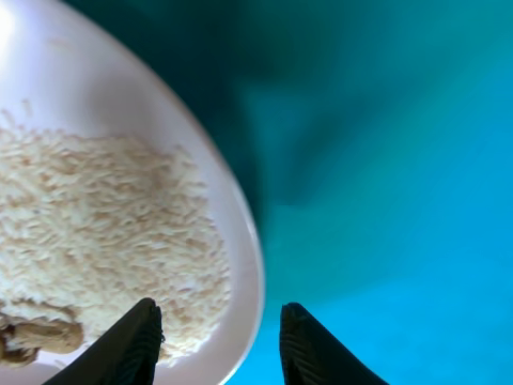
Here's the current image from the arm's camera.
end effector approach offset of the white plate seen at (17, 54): 0.03 m
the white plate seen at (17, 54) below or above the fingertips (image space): above
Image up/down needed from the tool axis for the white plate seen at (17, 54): up
